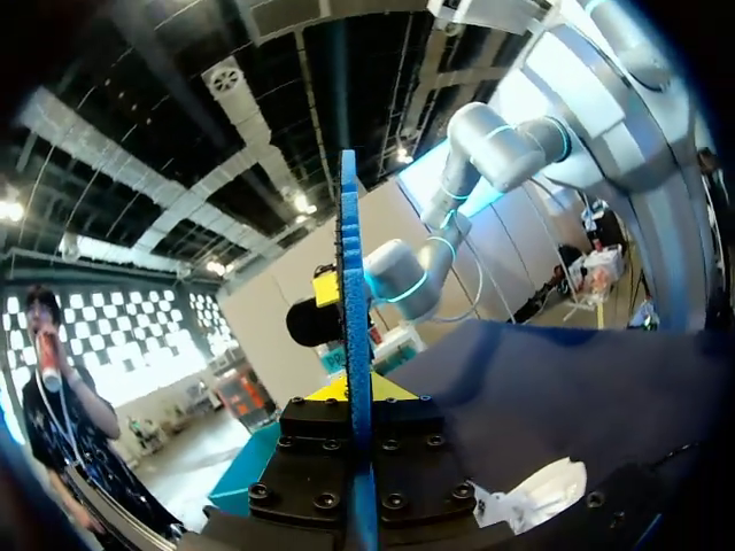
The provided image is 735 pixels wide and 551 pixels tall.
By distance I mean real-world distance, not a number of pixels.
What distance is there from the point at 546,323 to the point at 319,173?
6090mm

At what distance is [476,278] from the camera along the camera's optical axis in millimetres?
2167

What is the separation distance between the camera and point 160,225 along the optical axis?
149.20 inches

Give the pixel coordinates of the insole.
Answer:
[353, 287]

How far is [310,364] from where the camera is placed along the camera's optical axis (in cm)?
241.9

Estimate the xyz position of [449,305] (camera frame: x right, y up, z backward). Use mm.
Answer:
(790, -231, -2183)

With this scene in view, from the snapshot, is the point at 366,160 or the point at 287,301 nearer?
the point at 287,301

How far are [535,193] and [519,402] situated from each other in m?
2.989

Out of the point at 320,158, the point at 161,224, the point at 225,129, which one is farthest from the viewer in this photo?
the point at 320,158

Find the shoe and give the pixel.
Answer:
(533,496)

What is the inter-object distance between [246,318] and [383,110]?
17.405 ft

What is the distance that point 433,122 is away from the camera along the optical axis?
18.583ft

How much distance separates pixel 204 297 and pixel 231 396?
4.585m

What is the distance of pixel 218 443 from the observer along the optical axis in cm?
348.3

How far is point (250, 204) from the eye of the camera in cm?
555.3

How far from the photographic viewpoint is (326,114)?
4215 millimetres

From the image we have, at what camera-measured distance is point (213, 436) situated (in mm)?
3926

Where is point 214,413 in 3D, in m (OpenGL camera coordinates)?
(-4.248, -3.719, -5.091)

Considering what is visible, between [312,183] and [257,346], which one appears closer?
[257,346]
